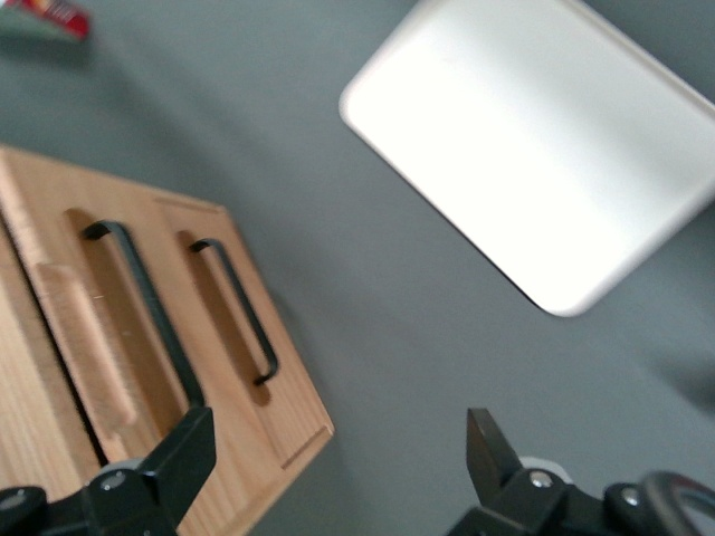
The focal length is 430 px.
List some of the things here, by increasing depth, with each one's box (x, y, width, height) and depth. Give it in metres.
wooden drawer box: [0, 147, 333, 388]; 0.294 m
white tray: [341, 0, 374, 316]; 0.493 m

